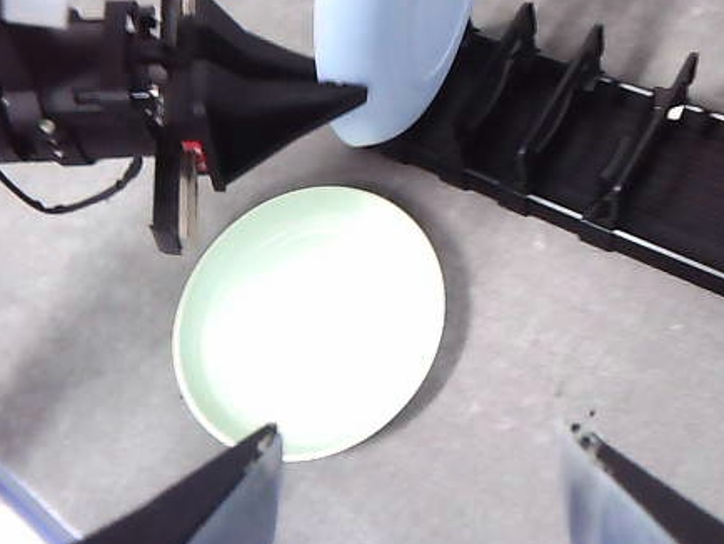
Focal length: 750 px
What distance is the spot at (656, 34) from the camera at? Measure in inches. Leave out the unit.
21.3
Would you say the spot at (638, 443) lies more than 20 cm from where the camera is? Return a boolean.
True
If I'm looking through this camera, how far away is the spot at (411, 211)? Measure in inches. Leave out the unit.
22.0
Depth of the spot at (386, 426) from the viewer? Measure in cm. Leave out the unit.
50.2
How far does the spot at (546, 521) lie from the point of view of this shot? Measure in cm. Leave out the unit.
44.5
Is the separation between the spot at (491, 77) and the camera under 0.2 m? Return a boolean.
False
